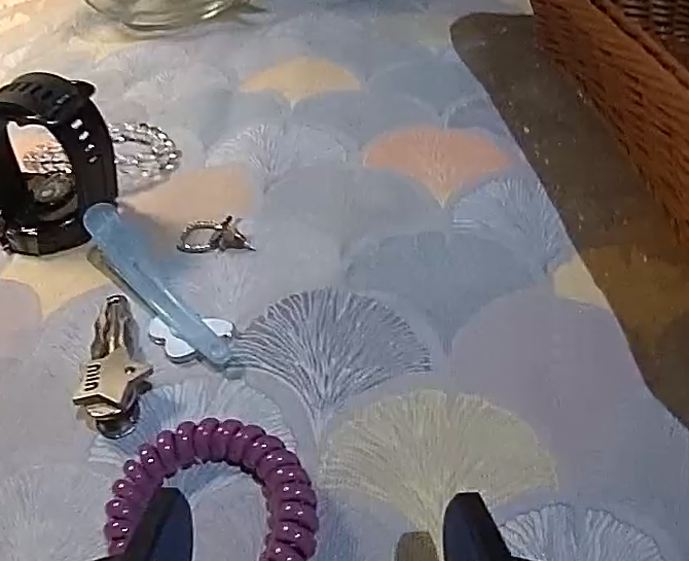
closer to camera (the spot at pixel (245,427) vs the spot at pixel (632,104))	the spot at pixel (245,427)
Euclidean the spot at pixel (21,370)–the spot at pixel (632,104)	9.3 inches
measured depth of the spot at pixel (531,261)	8.1 inches
